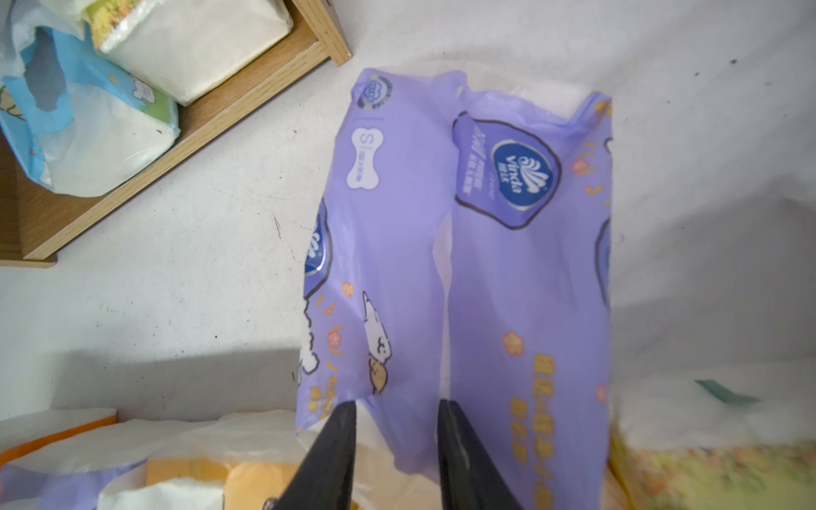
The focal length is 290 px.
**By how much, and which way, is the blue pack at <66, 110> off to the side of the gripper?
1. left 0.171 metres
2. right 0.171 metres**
1. left 0.171 metres

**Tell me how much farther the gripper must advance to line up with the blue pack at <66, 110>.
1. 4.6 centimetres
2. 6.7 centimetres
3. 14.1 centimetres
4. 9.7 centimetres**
4. 9.7 centimetres

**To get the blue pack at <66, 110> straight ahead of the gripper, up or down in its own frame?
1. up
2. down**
1. up

